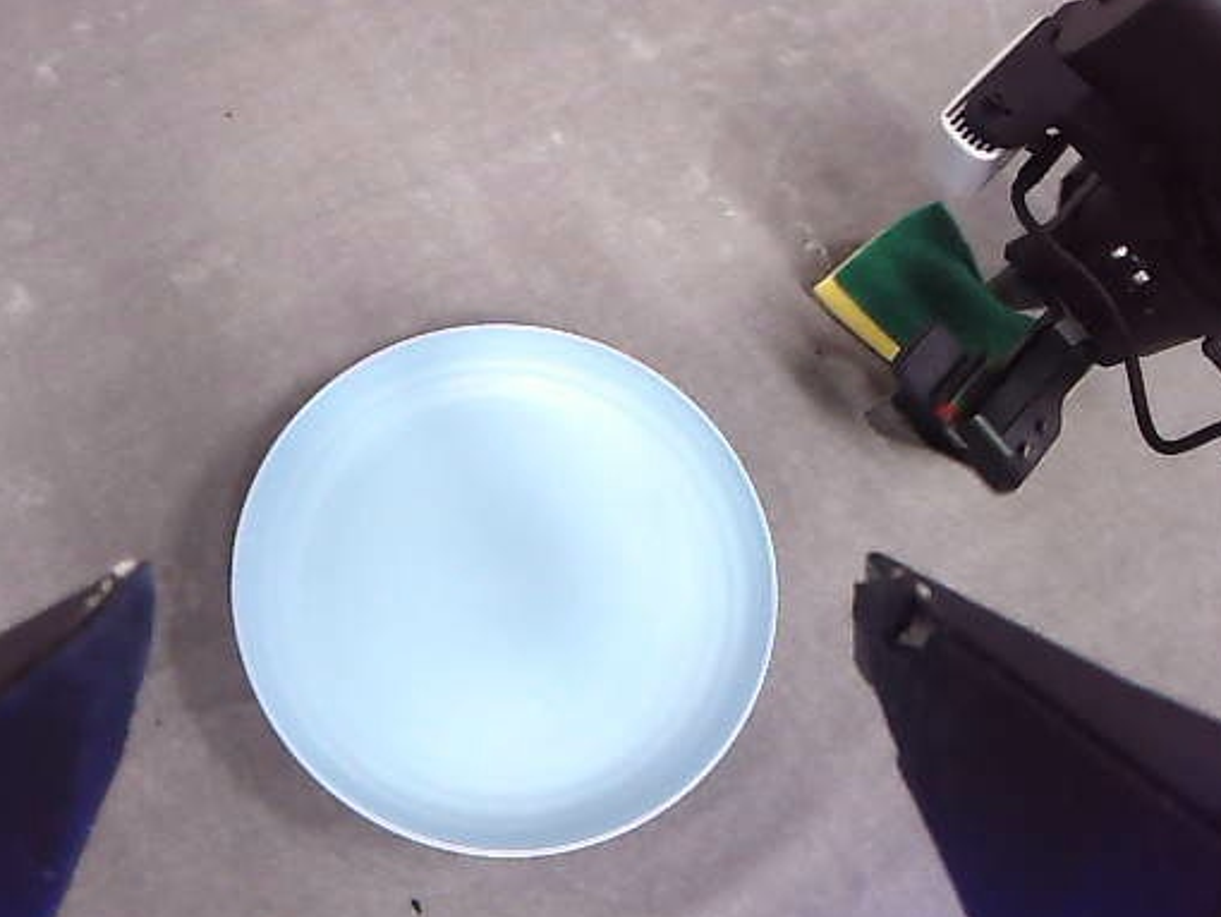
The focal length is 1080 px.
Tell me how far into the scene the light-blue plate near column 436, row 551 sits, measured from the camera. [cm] 42.5 cm
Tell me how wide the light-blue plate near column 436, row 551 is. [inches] 7.9 in
